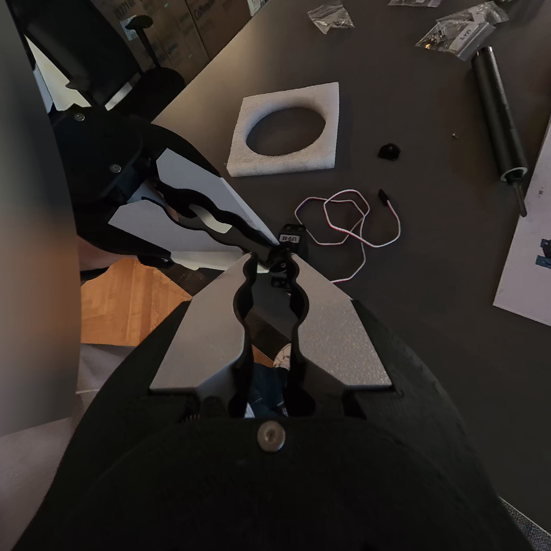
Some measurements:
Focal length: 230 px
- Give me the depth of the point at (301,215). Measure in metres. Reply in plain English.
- Close to 0.228 metres.
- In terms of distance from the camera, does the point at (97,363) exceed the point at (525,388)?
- Yes
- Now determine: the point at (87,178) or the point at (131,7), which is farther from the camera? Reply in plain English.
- The point at (131,7) is farther.
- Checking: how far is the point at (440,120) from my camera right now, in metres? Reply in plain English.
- It's 0.230 metres away.
